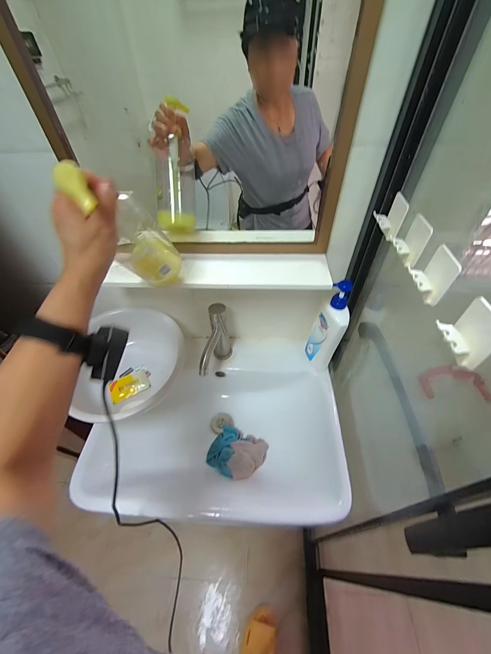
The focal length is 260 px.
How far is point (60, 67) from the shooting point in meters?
1.429

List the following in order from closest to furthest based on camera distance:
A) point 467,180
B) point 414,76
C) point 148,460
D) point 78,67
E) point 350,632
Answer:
point 414,76 → point 467,180 → point 148,460 → point 350,632 → point 78,67

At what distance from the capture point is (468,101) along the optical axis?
1.330ft

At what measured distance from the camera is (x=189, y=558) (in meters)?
1.044

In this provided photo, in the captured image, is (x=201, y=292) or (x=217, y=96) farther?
(x=217, y=96)

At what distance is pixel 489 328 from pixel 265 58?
2.894 feet

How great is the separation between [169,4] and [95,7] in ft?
1.332

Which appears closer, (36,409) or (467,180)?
(36,409)

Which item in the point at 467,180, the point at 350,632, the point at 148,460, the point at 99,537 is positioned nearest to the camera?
the point at 467,180

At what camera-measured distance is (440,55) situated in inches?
13.20

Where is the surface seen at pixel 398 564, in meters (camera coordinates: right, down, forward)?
(0.502, 0.778, 0.853)

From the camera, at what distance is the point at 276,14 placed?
0.621 meters

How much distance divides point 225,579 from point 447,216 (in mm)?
1418

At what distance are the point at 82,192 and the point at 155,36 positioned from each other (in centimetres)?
210.6

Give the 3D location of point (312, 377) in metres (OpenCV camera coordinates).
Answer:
(0.185, 0.139, 0.722)

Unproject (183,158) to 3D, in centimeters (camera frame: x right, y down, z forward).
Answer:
(-14.3, -38.6, 59.8)

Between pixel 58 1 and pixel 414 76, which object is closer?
pixel 414 76

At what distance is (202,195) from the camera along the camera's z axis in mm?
851

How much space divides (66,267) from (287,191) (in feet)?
3.278

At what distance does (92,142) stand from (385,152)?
2.023 meters

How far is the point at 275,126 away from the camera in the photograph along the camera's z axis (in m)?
0.910

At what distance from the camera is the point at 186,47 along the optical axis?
1652 mm

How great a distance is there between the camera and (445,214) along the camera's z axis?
1.680ft
